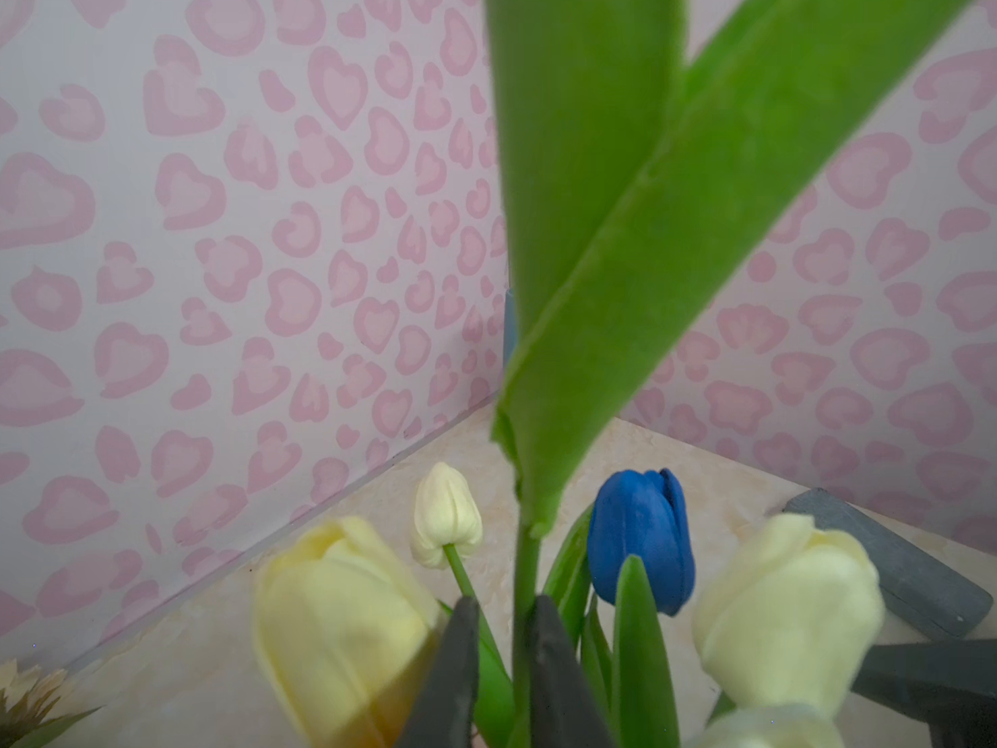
[INFO] tall blue tulip (x, y): x=525, y=567
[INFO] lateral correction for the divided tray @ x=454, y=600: not in the image
